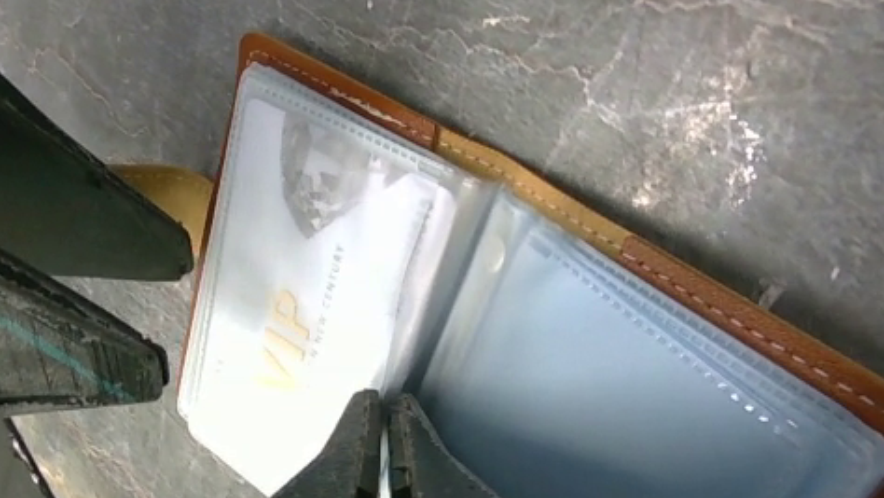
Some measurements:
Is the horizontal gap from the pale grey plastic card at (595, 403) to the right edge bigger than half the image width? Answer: no
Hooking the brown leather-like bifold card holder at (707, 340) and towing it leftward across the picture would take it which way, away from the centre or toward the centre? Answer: toward the centre
